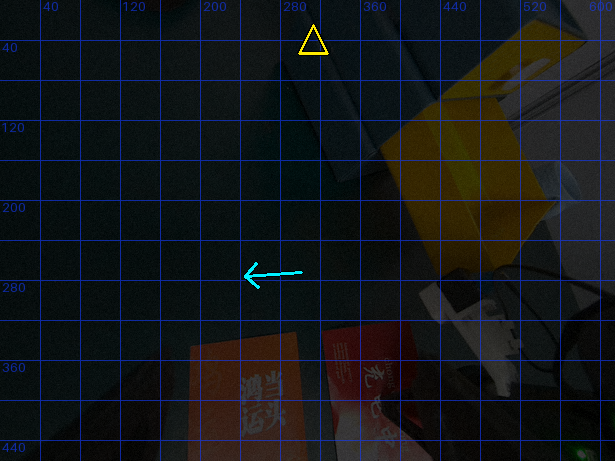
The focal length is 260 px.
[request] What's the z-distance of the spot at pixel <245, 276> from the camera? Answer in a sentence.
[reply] The distance from the camera to the spot at pixel <245, 276> comes out to 25.1 centimetres.
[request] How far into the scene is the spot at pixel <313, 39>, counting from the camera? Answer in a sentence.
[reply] The range from the camera to the spot at pixel <313, 39> is 30.2 centimetres.
